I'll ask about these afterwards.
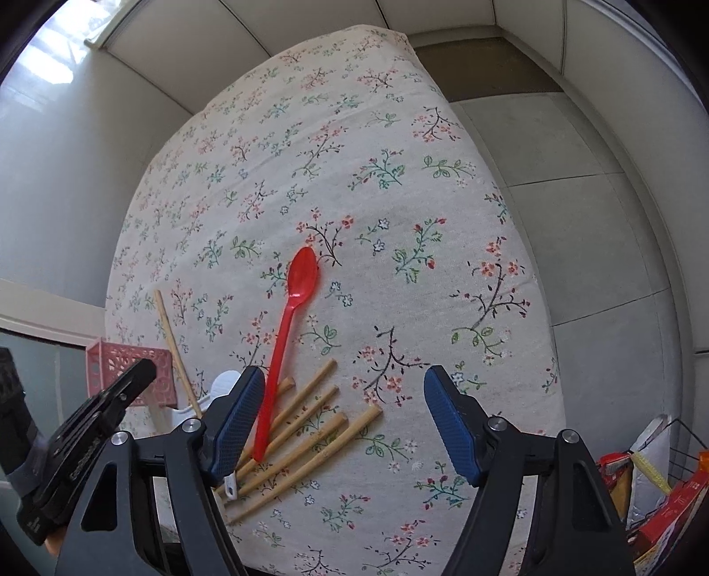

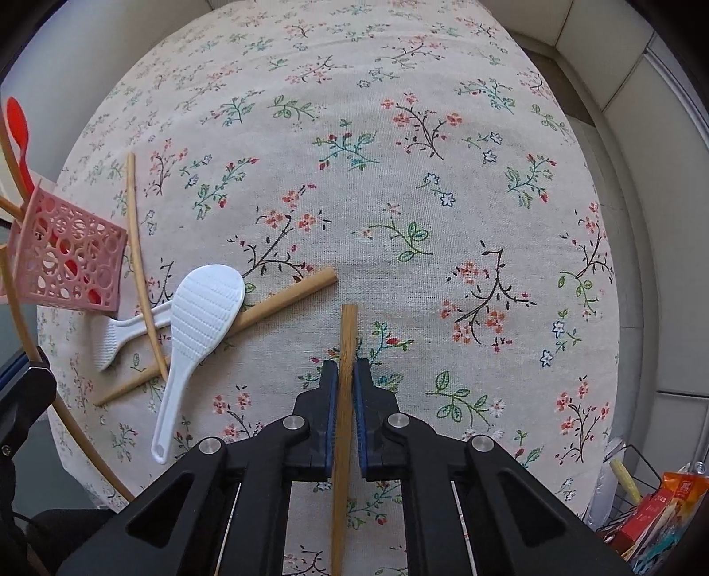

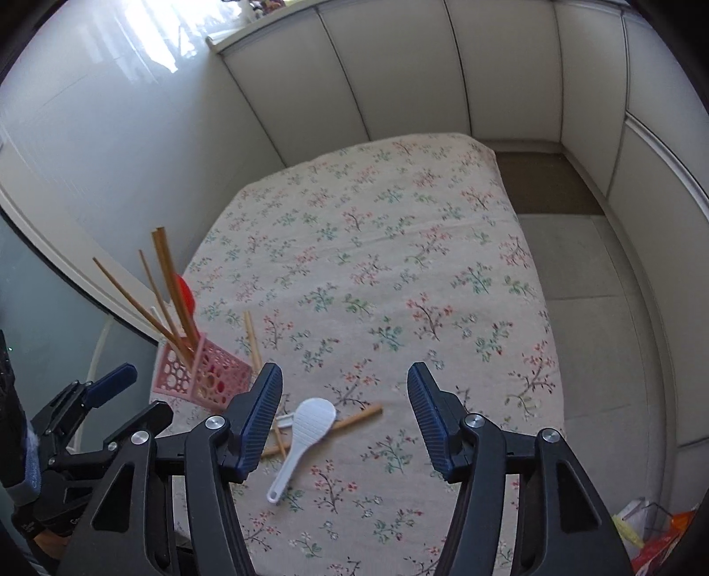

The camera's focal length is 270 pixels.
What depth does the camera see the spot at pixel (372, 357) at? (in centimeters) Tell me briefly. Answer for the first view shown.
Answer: 19 centimeters from the camera.
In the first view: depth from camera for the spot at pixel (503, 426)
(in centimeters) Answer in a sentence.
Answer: That's 7 centimeters.
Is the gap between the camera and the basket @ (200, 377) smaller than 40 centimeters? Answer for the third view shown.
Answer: Yes
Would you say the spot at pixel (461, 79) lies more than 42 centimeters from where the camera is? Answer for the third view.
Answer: Yes
